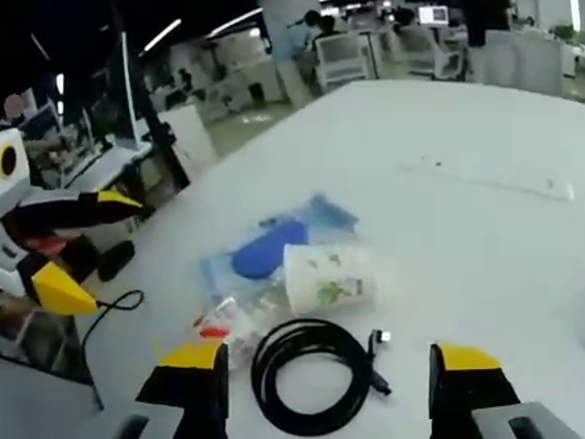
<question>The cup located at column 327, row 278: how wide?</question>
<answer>Probably around 8.2 centimeters.</answer>
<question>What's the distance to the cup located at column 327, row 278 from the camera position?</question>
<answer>Its depth is about 24.2 centimeters.</answer>
